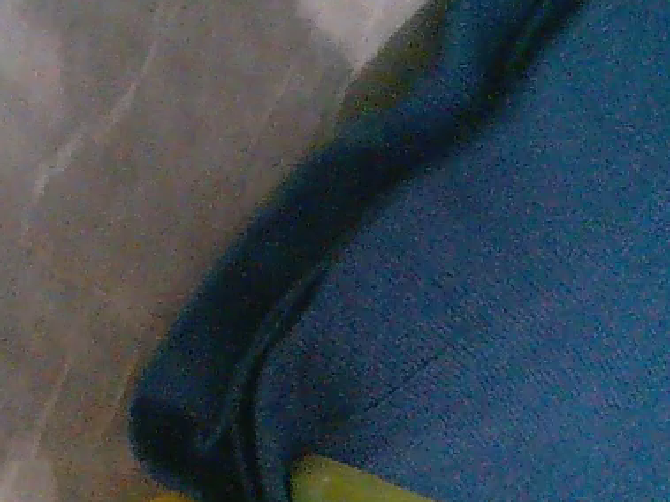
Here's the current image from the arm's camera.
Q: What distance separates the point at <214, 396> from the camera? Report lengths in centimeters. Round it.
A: about 8 centimeters
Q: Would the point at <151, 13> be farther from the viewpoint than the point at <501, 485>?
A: no
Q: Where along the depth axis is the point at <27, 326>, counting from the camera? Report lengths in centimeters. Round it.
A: about 8 centimeters
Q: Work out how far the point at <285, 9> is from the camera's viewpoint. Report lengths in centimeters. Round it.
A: about 7 centimeters
